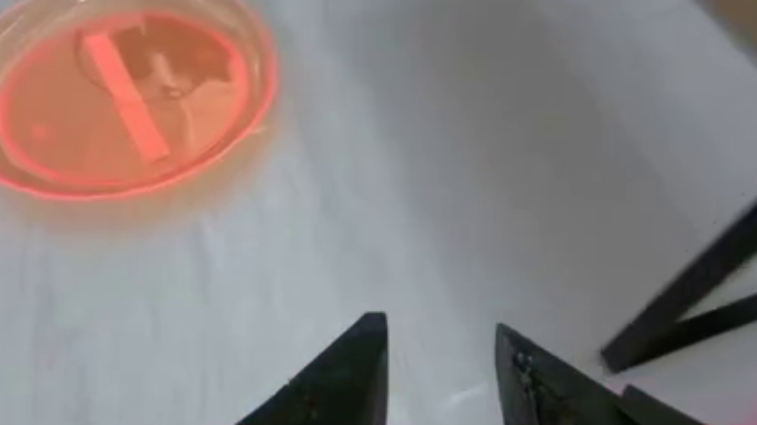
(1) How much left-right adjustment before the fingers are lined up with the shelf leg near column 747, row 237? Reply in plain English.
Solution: Seen from the wrist camera, the shelf leg near column 747, row 237 is offset from the fingertips by 85 mm to the right.
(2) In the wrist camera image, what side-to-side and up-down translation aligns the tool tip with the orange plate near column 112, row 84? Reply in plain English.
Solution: In the plane at right angles to the fingers, the tool must move to align with the orange plate near column 112, row 84 by 143 mm to the left and 25 mm up.
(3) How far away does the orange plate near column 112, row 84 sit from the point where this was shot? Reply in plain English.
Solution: The camera is separated from the orange plate near column 112, row 84 by 287 mm.
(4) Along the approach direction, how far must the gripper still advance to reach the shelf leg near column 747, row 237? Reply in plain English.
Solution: Moving straight along its axis, the tool tip reaches the level of the shelf leg near column 747, row 237 after 43 mm.
